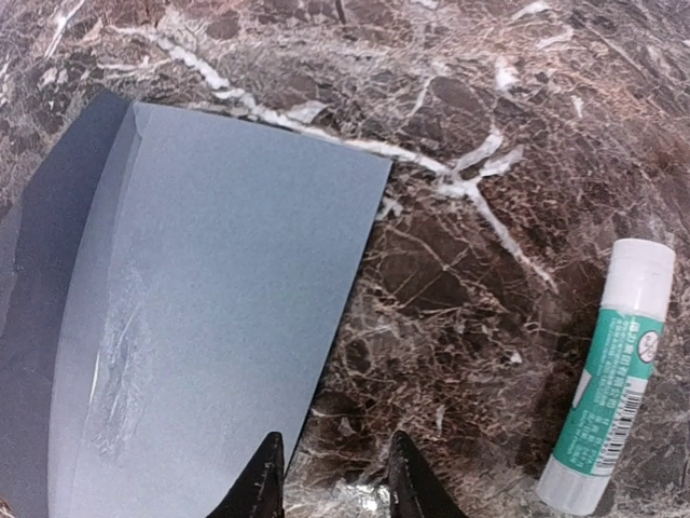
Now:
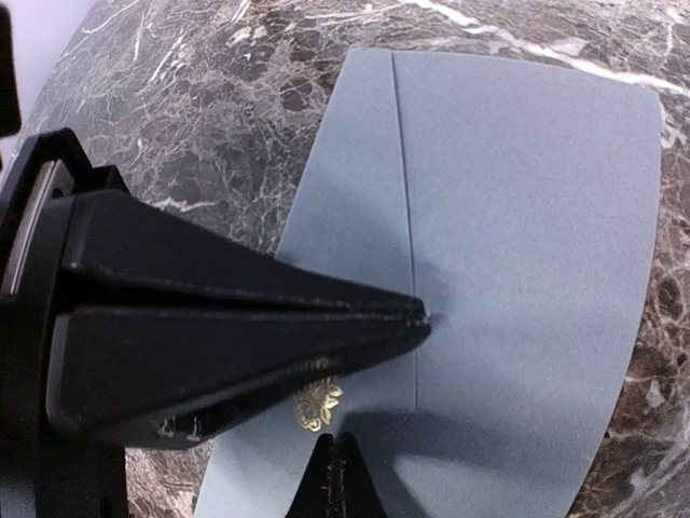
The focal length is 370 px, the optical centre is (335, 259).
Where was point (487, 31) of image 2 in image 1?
[234, 96]
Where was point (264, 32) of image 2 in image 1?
[66, 78]
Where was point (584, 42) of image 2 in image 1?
[322, 106]
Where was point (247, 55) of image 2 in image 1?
[51, 103]
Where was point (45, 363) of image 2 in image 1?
out of view
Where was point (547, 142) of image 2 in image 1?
[255, 221]
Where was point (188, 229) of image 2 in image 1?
moved
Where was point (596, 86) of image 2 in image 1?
[317, 159]
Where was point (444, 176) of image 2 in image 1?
[174, 251]
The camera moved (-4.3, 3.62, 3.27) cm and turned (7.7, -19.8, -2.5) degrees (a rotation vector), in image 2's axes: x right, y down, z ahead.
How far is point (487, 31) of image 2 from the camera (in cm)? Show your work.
Same point in image 1: (234, 96)
Lens distortion: too large to triangulate
Depth ~ 10.5 cm
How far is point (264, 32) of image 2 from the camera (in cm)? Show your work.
Same point in image 1: (66, 78)
Lens distortion: too large to triangulate
Depth ~ 15.8 cm
